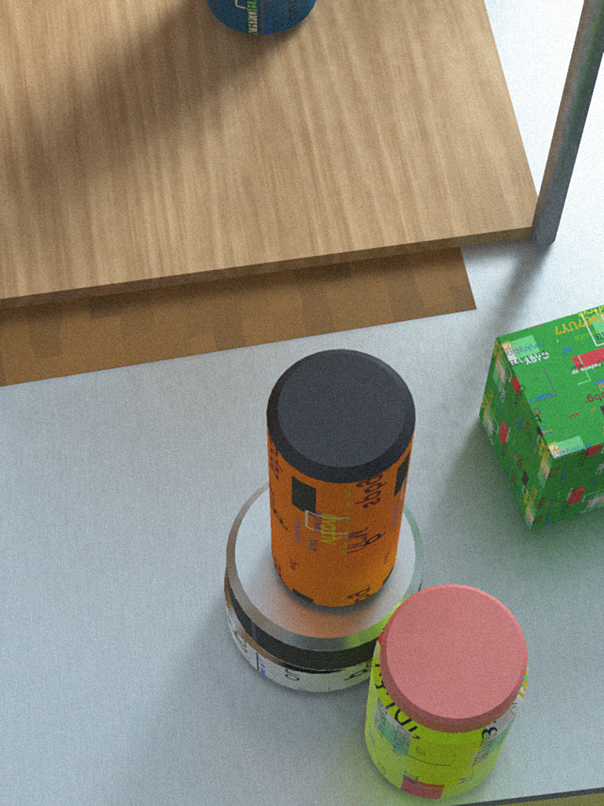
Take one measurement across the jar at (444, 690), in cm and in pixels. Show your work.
Physical size ~ 6.0 cm
Endpoints: (369, 681), (521, 701)
Apparent size = sqrt((521 - 369)**2 + (701 - 681)**2) = 153 px
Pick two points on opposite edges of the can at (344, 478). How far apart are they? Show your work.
Physical size ~ 5.1 cm
Endpoints: (269, 478), (406, 478)
Apparent size = 406 - 269 = 137 px
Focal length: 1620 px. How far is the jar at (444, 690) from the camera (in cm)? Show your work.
Depth = focal length * physical size / apparent size = 1620 * 6.0 / 153 = 63.5 cm
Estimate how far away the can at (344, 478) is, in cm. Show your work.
Depth = focal length * physical size / apparent size = 1620 * 5.1 / 137 = 60.3 cm
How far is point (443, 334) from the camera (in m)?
0.820
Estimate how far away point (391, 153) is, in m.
0.858
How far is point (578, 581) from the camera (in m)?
0.760
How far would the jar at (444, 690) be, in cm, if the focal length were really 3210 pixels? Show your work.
Depth = focal length * physical size / apparent size = 3210 * 6.0 / 153 = 125.9 cm
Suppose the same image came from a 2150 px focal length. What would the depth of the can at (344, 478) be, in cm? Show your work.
Depth = focal length * physical size / apparent size = 2150 * 5.1 / 137 = 80.0 cm
